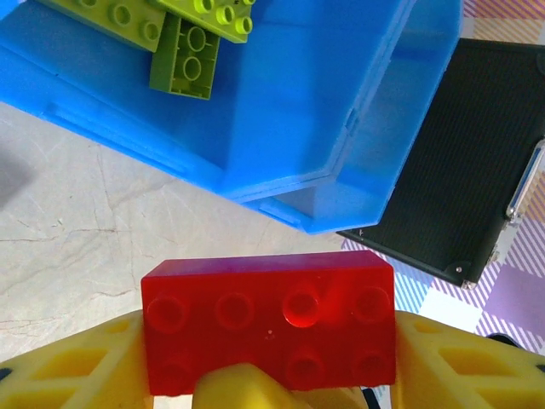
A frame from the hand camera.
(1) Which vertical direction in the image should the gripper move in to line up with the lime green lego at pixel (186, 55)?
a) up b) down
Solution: a
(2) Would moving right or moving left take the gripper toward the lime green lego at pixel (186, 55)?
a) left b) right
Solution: a
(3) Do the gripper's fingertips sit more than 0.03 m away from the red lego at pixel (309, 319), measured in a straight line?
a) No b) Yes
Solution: a
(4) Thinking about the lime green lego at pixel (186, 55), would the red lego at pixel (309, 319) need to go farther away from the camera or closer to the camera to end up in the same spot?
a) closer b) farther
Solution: b
